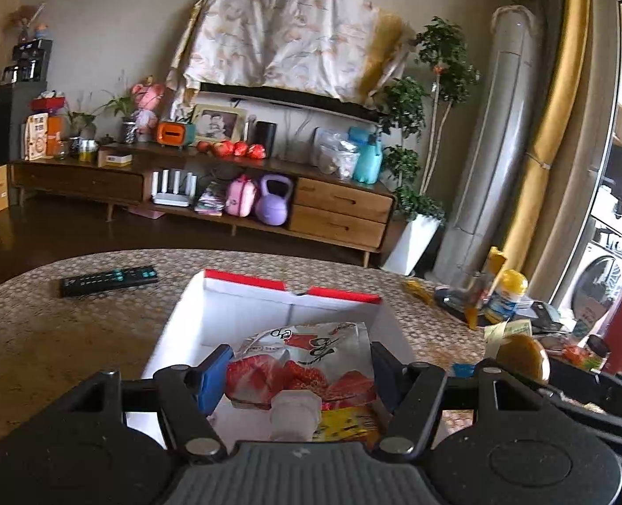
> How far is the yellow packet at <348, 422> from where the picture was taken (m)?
0.24 metres.
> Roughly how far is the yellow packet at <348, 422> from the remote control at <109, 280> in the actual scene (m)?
0.38 metres.
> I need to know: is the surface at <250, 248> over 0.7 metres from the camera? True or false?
True.
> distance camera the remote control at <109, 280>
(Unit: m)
0.41 metres.
